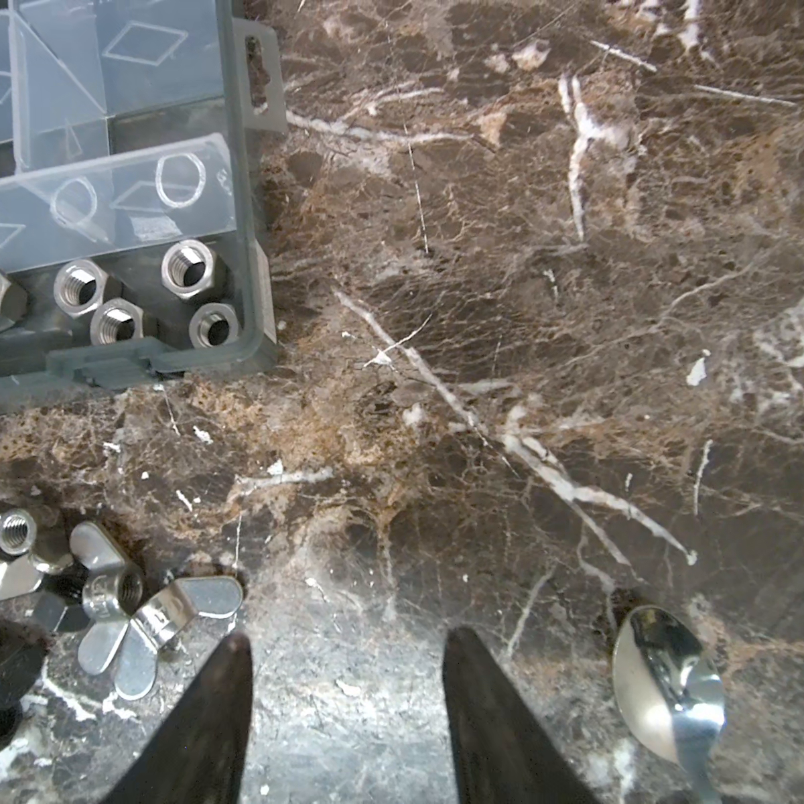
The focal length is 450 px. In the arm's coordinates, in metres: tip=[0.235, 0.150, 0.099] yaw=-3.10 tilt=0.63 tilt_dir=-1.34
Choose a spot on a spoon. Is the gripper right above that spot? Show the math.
Spoon: pixel (669, 693)
Going straight down, the gripper lands at: (376, 566)
Offset right in the picture ≈ 0.100 m
Offset up in the picture ≈ -0.035 m
Picture right, in the arm's axes = (cos(yaw), sin(yaw)) = (cos(-3.10), sin(-3.10)) = (-0.999, -0.042)
Picture up, in the arm's axes = (-sin(yaw), cos(yaw)) = (0.042, -0.999)
Move = offset right × picture right + offset up × picture up = 0.100 × (-0.999, -0.042) + (-0.035) × (0.042, -0.999) = (-0.101, 0.031) m
Goal = tip + move = (0.235, 0.150) + (-0.101, 0.031) = (0.134, 0.181) m
Length of the move = √((-0.101)² + 0.031²) = 0.106 m
Lined up (within 0.02 m)? 0.106 ≥ 0.02, so no
